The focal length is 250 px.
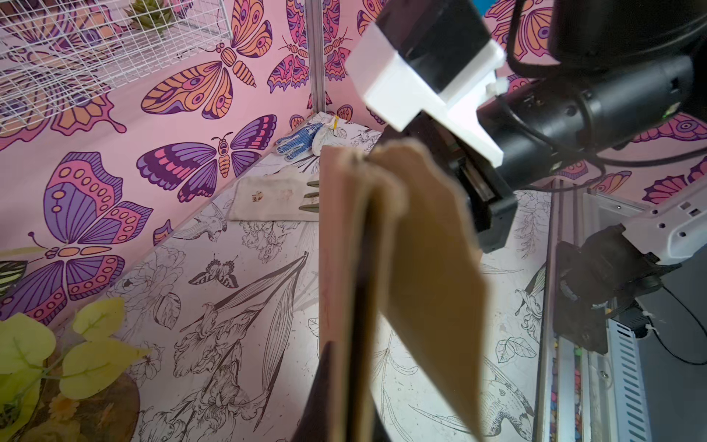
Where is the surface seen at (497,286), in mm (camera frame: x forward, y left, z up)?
(478, -299, -126)

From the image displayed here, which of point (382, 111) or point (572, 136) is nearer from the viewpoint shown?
point (382, 111)

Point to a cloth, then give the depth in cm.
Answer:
[275, 199], 60.5 cm

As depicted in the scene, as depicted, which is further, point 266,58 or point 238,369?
point 266,58

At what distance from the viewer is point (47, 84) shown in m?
0.34

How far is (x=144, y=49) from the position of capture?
41.0 cm

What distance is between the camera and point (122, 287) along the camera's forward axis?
1.534 ft

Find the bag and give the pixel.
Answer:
(344, 267)

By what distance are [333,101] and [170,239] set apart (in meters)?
0.64

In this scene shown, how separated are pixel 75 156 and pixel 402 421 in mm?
617

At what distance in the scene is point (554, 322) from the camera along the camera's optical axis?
1.424 ft

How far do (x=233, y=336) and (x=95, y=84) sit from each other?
1.388ft

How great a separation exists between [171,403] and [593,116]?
546mm

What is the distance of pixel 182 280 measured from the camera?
0.48m

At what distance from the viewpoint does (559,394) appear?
37.4cm

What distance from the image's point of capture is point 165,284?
47.2 cm

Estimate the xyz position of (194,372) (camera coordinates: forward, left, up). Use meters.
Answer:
(0.386, 0.229, -0.227)

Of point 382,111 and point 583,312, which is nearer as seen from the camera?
point 382,111

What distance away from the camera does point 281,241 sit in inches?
21.11
